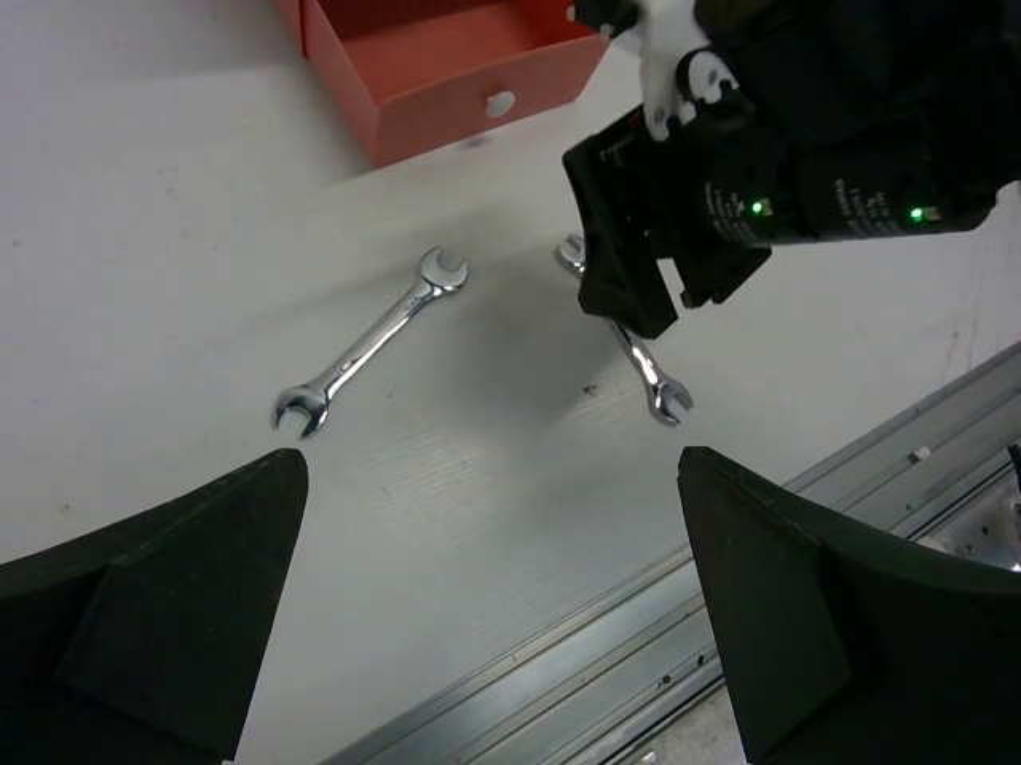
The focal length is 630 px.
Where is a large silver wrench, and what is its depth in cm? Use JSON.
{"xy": [310, 399], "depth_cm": 35.5}
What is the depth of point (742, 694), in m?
0.11
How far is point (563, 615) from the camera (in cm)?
36.1
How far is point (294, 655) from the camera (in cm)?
31.5
